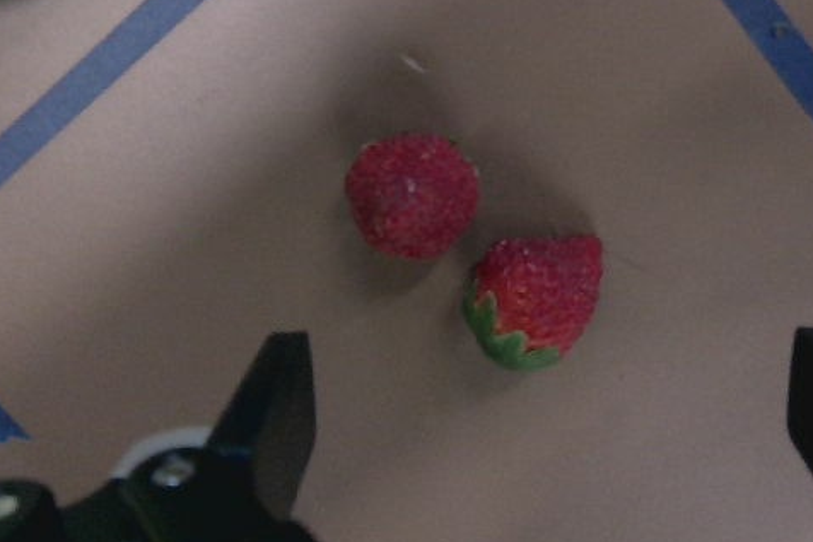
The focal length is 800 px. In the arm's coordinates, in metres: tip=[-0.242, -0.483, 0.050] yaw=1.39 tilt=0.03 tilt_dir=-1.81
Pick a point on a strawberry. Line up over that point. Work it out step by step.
Strawberry: pixel (532, 298)
Spot straight below the gripper: (546, 313)
Offset right in the image ≈ -0.003 m
Offset up in the image ≈ 0.004 m
Image right, in the arm's axes = (cos(yaw), sin(yaw)) = (cos(1.39), sin(1.39)) = (0.180, 0.984)
Image up, in the arm's axes = (-sin(yaw), cos(yaw)) = (-0.984, 0.180)
Move = offset right × image right + offset up × image up = -0.003 × (0.180, 0.984) + 0.004 × (-0.984, 0.180) = (-0.004, -0.002) m
Target = tip + move = (-0.242, -0.483) + (-0.004, -0.002) = (-0.246, -0.485) m
Length of the move = √((-0.004)² + (-0.002)²) = 0.004 m
Lined up before the move (within 0.02 m)? 0.004 < 0.02, so yes
